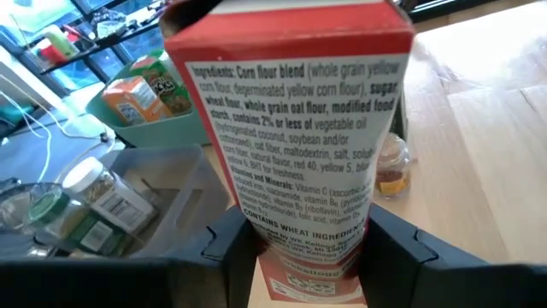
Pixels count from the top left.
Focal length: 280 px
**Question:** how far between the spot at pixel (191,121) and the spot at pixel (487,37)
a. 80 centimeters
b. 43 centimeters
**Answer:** b

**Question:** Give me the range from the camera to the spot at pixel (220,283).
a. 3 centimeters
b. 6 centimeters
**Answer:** b

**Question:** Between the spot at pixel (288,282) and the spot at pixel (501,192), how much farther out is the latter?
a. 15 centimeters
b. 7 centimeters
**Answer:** a

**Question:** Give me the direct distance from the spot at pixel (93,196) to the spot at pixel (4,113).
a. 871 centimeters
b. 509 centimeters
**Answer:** b

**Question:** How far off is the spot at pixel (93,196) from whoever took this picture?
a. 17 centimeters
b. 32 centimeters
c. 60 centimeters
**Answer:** b

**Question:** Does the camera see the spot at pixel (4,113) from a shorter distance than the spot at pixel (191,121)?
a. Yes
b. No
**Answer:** b

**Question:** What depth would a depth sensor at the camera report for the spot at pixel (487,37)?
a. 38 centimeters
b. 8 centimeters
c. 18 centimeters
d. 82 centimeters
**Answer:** a

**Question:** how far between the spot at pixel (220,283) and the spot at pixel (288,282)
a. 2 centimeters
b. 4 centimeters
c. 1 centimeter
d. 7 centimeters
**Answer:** b

